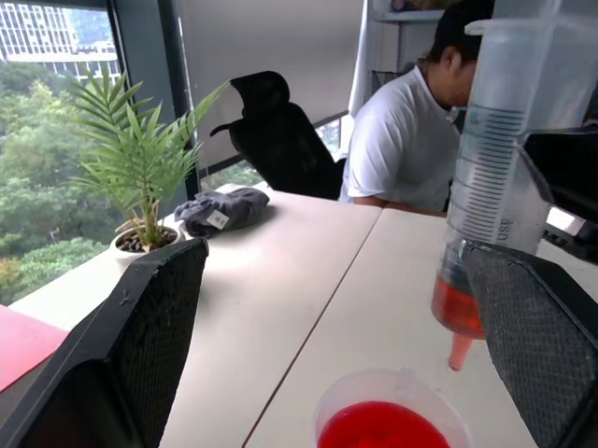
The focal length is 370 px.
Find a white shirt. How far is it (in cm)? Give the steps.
Location: (404, 145)
Edge pixels: (394, 201), (416, 67)
Size in the image = sqrt((416 - 394)^2 + (201 - 67)^2) = 136 px
Physical size: about 36.5 cm
Distance = focal length * physical size / size in the image = 370 * 36.5 / 136 = 99.3 cm
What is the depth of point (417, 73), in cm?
98.1
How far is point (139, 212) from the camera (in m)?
0.452
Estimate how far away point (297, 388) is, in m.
0.360
